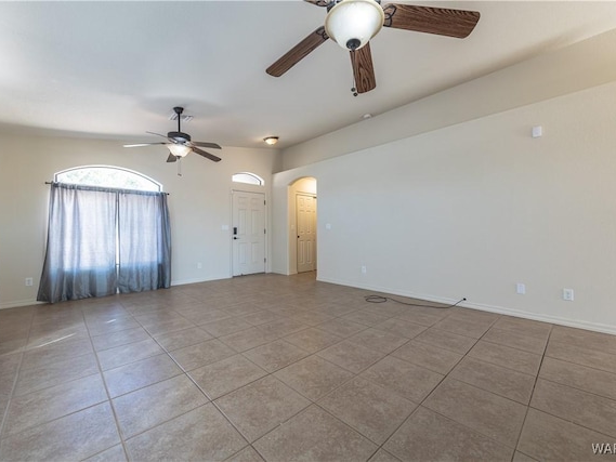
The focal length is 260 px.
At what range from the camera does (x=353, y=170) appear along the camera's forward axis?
5178 mm

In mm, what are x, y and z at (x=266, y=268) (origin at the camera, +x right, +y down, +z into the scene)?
(-1105, 1015, 7000)

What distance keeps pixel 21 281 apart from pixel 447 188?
6.72m

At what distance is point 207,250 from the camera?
591 cm

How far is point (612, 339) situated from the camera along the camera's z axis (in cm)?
267

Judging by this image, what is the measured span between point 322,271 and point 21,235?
16.9ft

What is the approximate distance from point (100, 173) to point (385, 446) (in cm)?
569

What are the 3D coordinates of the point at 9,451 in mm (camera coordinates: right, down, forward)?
(-1584, 1170, 1377)

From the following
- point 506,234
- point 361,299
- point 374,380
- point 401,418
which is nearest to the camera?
point 401,418

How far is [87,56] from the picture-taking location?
240 centimetres

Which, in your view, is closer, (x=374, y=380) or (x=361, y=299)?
(x=374, y=380)

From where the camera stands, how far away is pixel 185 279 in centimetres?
560

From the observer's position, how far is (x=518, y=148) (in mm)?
3331

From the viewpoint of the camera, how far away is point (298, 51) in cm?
201

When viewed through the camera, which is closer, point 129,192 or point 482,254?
point 482,254

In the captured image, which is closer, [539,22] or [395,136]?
[539,22]

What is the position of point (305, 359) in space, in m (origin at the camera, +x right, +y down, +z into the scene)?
(-0.02, 1.14, 2.33)

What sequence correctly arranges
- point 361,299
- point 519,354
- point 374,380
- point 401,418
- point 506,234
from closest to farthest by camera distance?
point 401,418
point 374,380
point 519,354
point 506,234
point 361,299

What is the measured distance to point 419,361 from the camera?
89.5 inches

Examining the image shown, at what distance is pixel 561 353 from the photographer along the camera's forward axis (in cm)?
240

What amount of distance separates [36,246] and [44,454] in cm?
418

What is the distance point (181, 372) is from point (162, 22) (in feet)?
9.41

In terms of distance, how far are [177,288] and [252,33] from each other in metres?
4.57
